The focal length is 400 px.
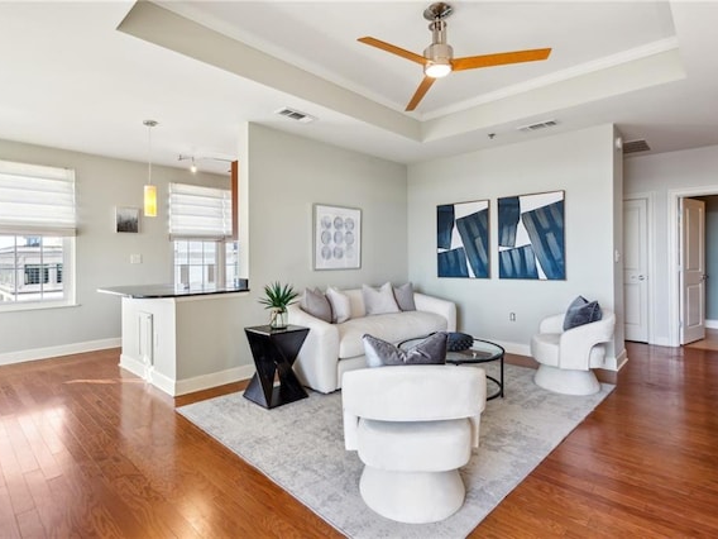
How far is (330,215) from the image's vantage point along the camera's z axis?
505 centimetres

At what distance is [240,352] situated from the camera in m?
4.23

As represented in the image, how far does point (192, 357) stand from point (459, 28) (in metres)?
3.63

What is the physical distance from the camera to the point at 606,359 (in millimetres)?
4312

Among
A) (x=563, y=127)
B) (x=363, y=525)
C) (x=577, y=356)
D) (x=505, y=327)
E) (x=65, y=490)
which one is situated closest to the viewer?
(x=363, y=525)

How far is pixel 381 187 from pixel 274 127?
189cm

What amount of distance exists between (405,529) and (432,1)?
3.11 metres

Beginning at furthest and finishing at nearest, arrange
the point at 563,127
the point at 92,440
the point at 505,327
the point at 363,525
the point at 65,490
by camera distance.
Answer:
the point at 505,327 → the point at 563,127 → the point at 92,440 → the point at 65,490 → the point at 363,525

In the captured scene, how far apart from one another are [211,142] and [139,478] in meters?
3.96

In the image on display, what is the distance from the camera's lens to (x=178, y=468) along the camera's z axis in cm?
244

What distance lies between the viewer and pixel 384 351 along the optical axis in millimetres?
2023

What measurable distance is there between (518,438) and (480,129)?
3208 millimetres

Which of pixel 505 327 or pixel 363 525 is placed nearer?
pixel 363 525

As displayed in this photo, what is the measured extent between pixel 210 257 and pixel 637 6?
6.20 meters

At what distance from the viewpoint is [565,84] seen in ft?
12.4

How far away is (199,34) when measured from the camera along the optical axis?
2.90 m

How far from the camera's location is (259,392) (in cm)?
347

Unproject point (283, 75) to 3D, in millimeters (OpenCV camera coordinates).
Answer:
(-640, -1657, 3445)

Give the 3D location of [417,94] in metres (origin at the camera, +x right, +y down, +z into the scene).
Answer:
(0.45, -1.34, 3.07)

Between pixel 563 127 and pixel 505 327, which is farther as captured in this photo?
pixel 505 327

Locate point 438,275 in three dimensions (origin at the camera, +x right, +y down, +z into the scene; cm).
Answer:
(115, 8, 580)

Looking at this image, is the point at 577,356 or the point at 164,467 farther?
the point at 577,356

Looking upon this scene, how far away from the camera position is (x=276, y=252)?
4512mm
